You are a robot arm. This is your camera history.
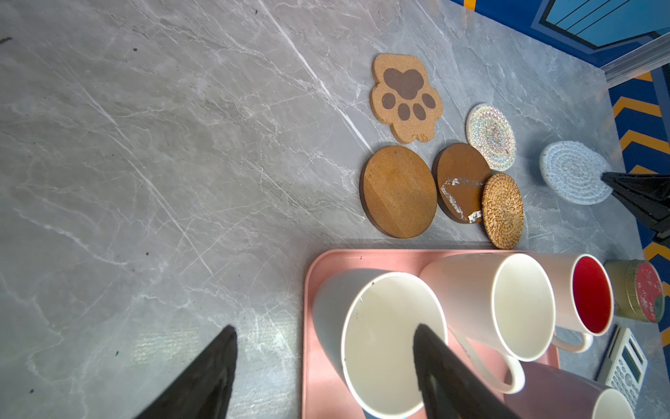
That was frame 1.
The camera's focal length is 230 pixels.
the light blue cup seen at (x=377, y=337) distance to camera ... 8.5 in
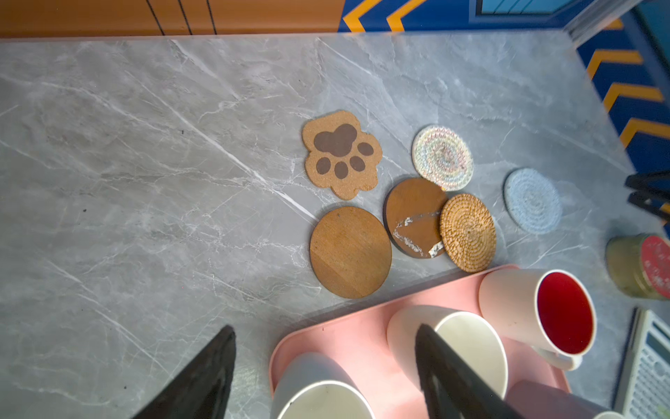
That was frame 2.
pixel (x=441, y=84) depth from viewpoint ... 16.3 in
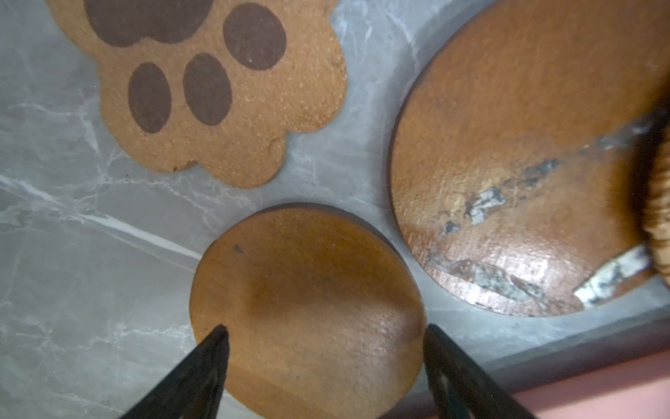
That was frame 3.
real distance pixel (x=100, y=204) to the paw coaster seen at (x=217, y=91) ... 3.4 in
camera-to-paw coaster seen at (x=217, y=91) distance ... 3.7 in
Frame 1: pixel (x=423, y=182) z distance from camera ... 12.1 in
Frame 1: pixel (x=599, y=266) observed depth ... 11.3 in
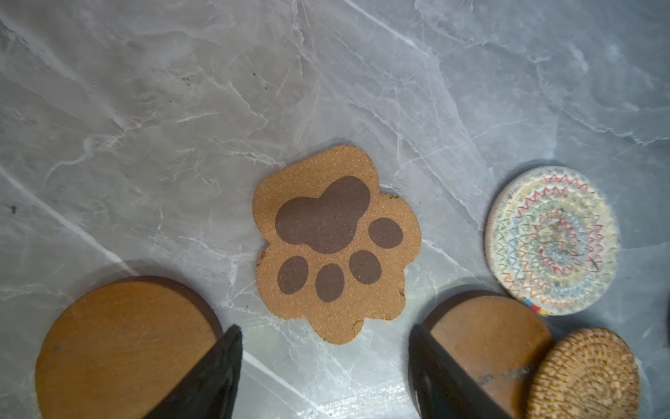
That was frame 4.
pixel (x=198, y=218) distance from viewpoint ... 6.4 in
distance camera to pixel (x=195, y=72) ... 6.5 in
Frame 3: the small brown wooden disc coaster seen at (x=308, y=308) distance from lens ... 4.1 in
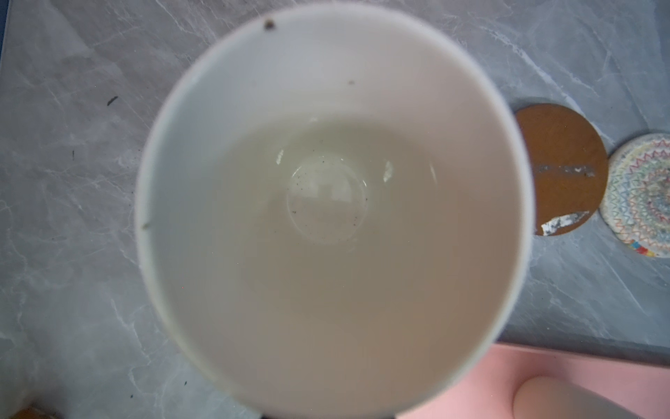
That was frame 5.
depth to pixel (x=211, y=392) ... 8.4 in
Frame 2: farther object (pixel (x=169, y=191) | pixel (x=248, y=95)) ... pixel (x=248, y=95)
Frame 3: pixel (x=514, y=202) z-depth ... 3.3 in
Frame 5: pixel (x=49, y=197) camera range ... 8.6 in
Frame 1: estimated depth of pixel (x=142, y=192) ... 8.2 in
